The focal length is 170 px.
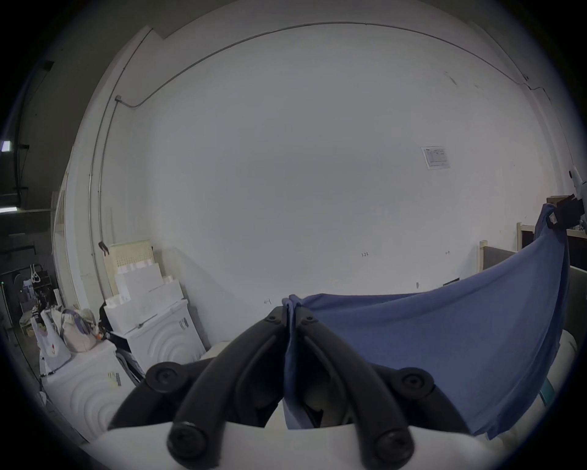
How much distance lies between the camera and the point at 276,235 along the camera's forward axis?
3.406 feet

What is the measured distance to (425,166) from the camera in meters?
0.846

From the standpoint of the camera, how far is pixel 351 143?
917mm

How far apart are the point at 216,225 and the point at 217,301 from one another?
55.0cm

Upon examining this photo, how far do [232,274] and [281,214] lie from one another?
0.520 metres

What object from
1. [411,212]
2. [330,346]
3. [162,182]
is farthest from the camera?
[162,182]

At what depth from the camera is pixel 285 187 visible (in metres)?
1.008

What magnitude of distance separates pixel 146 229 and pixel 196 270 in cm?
71.0

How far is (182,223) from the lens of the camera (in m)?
1.152

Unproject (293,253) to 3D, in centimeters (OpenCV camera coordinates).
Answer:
(-0.2, 10.6, 102.8)

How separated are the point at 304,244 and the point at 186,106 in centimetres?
163.9

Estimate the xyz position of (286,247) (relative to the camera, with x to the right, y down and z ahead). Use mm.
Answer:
(-44, 68, 1032)

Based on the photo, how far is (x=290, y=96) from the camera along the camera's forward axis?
94.8cm

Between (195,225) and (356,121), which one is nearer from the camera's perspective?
(356,121)

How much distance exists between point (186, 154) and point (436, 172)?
1.822m

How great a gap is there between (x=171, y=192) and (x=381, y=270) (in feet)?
5.355

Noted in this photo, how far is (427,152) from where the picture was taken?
2.739ft

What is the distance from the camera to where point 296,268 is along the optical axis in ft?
3.382

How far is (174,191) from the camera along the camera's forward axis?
3.774ft

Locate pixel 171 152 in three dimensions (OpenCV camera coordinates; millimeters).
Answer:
(-1057, -717, 1140)

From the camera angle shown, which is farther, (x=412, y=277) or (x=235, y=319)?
(x=235, y=319)

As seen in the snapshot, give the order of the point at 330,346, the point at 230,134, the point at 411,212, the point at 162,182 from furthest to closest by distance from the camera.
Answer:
the point at 162,182
the point at 230,134
the point at 411,212
the point at 330,346

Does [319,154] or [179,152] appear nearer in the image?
[319,154]
